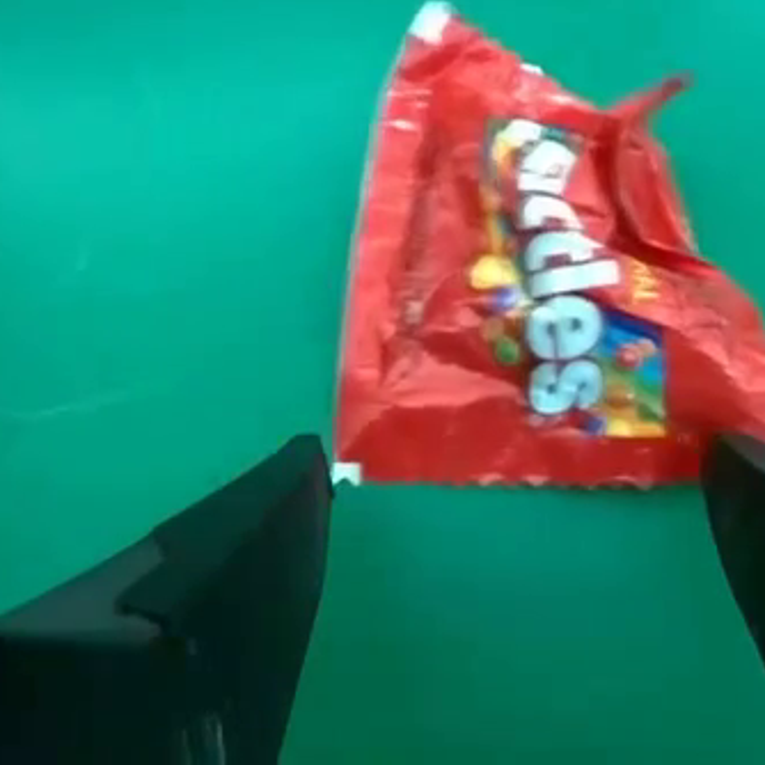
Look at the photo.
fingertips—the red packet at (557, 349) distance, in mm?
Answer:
roughly 21 mm
